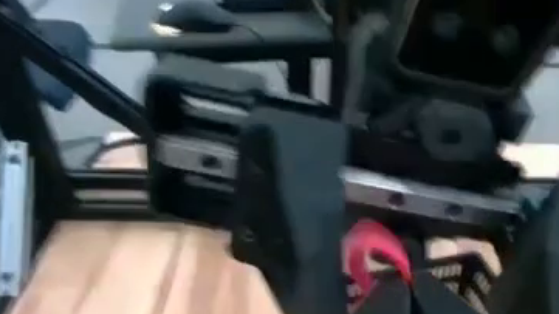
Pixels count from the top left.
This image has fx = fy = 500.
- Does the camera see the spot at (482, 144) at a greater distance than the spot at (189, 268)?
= No.
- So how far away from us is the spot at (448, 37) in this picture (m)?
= 0.154
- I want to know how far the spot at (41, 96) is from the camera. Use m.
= 0.591
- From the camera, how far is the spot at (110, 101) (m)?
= 0.522
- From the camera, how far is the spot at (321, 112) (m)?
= 0.165
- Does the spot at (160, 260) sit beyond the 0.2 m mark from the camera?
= Yes.
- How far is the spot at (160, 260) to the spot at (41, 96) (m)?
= 0.217
